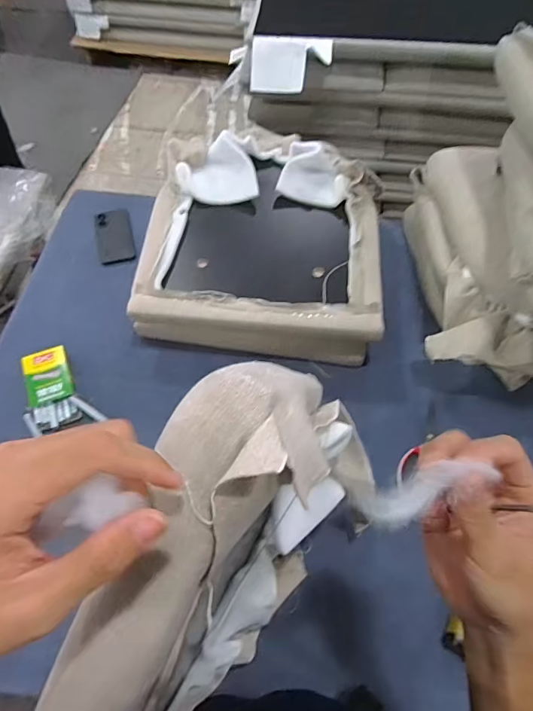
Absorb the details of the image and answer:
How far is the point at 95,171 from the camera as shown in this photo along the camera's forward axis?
222.7cm

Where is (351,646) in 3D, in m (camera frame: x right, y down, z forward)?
(0.125, 0.425, 0.651)

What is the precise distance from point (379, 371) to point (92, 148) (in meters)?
2.162

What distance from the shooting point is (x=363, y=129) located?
1.357 m

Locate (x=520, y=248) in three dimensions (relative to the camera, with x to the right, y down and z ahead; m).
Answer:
(0.378, -0.159, 0.662)

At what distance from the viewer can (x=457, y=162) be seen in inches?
35.25

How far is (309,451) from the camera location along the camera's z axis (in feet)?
0.898

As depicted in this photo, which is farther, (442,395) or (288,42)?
(288,42)

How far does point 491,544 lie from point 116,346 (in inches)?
31.13

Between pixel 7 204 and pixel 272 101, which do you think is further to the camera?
pixel 272 101

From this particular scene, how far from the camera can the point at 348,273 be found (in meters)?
0.823

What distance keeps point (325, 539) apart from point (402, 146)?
122.8 cm

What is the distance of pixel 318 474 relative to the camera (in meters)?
0.282

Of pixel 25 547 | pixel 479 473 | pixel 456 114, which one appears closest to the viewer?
pixel 25 547

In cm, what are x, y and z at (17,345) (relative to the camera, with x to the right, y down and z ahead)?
(-48.9, -2.0, 87.6)

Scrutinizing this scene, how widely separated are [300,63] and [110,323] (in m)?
0.805

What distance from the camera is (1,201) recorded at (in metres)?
1.087

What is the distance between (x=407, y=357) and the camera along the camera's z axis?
884mm

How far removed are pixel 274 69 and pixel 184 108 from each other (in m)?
1.561

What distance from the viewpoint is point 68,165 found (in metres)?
2.374

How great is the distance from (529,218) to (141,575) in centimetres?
67.8

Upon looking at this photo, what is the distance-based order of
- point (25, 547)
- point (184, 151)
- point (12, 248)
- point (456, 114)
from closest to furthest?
1. point (25, 547)
2. point (184, 151)
3. point (12, 248)
4. point (456, 114)
